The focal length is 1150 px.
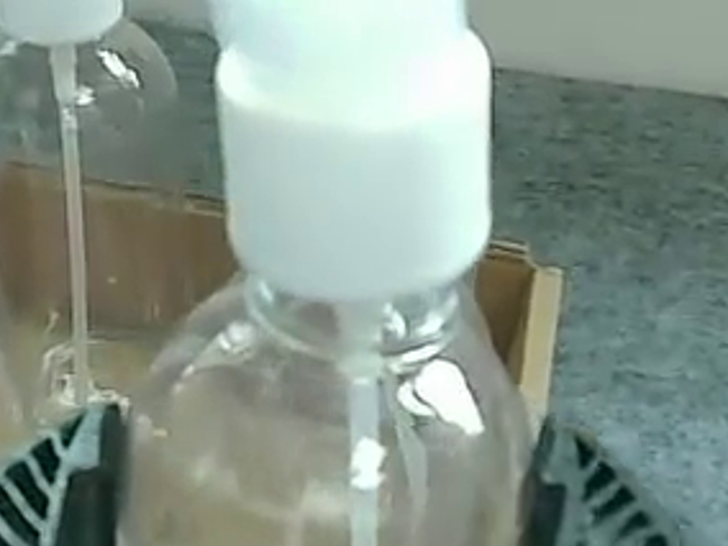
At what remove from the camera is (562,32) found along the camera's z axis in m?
0.399

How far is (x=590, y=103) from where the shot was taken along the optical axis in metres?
0.388

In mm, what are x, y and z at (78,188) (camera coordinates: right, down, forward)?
(-55, -16, 218)

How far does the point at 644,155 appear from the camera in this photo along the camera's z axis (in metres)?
0.365

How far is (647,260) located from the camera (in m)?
0.323

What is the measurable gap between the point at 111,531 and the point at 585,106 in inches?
11.77

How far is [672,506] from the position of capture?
25.5 centimetres

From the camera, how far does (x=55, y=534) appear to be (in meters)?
0.105

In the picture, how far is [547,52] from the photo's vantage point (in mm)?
405

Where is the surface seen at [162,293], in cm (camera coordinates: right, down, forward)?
(-4.5, 0.5, 25.4)

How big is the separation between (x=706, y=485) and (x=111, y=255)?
13.7 cm

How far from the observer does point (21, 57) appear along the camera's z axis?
200 millimetres

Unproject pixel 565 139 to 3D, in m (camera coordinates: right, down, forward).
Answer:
(0.063, -0.042, 0.370)

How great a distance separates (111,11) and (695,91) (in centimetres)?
25.5

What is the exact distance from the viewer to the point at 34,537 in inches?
4.17
